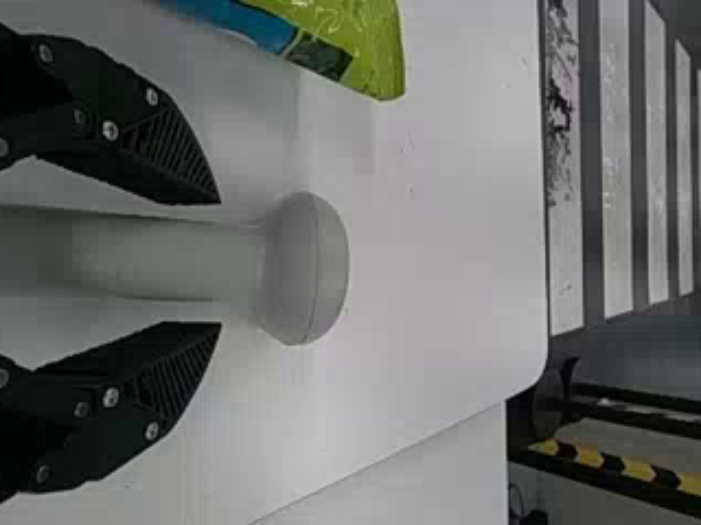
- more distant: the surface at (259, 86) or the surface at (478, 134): the surface at (478, 134)
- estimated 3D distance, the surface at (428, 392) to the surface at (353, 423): 7.7 centimeters
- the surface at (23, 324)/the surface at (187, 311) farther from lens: the surface at (187, 311)
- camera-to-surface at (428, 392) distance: 35.4 centimeters
